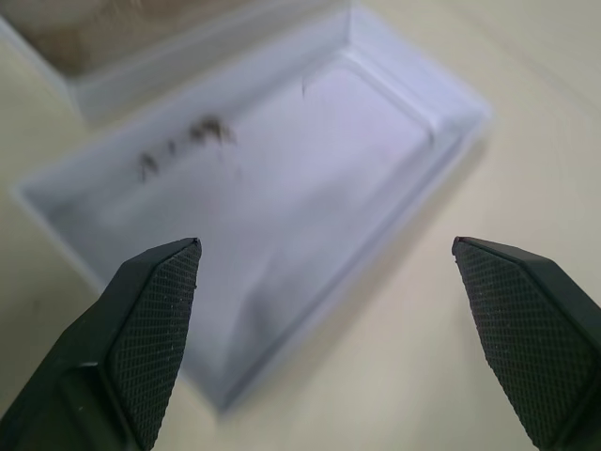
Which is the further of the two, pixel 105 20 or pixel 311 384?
pixel 105 20

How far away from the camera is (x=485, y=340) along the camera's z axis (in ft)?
0.285

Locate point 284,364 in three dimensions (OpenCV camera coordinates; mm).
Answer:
(-4, 53, 141)

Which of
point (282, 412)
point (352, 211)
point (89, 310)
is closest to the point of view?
point (89, 310)

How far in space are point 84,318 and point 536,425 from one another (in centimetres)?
8.4

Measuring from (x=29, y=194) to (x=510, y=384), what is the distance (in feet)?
0.577

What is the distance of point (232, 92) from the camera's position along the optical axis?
20.2 cm

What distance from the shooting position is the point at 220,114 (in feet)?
0.634

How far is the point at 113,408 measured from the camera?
5.9 cm

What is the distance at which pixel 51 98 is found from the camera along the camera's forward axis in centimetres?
17.4

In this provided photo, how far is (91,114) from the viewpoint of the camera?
0.174 metres

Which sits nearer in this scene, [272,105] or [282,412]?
[282,412]

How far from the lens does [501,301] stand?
80mm

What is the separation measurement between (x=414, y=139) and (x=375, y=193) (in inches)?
2.00

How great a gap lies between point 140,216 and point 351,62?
16.5 centimetres

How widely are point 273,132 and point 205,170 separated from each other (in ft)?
0.145

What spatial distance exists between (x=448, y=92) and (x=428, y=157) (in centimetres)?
6.5

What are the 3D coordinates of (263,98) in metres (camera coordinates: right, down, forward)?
(-0.018, -0.071, 0.206)

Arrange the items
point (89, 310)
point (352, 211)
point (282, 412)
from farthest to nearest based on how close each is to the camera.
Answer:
point (352, 211), point (282, 412), point (89, 310)

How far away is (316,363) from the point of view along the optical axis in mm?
146

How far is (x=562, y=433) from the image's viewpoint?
6.3 centimetres

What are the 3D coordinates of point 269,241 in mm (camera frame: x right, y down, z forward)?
(-12, 7, 168)

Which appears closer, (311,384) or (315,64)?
(311,384)
